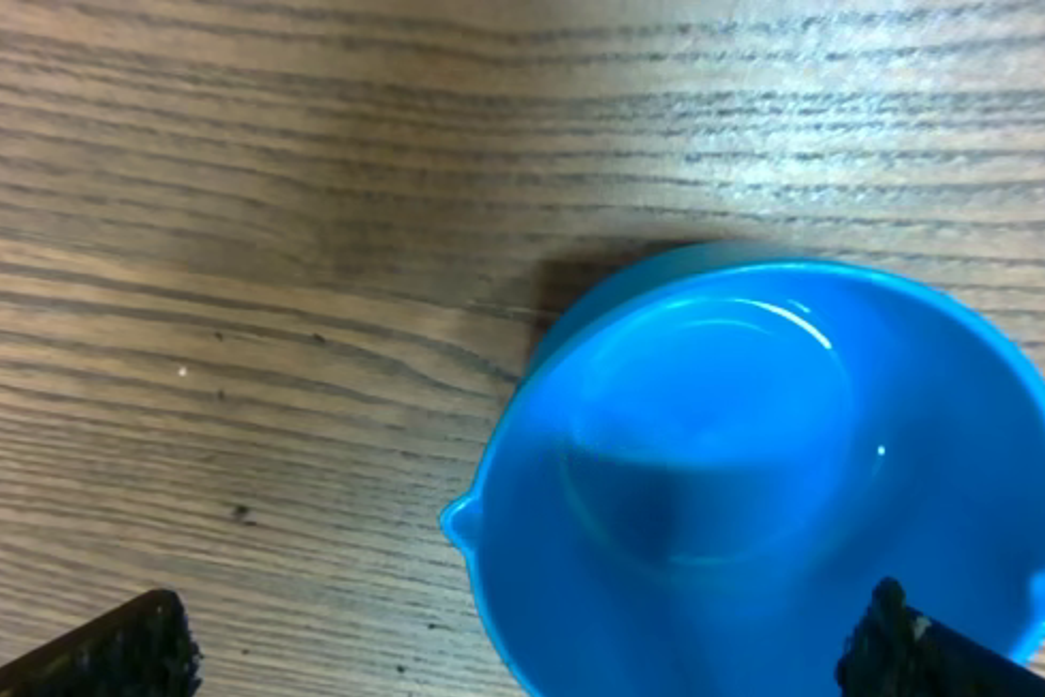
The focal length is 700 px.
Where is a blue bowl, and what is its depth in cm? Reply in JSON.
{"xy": [783, 437], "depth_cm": 14.3}
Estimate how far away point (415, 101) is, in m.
0.13
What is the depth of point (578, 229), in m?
0.13
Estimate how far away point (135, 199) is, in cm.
13.9
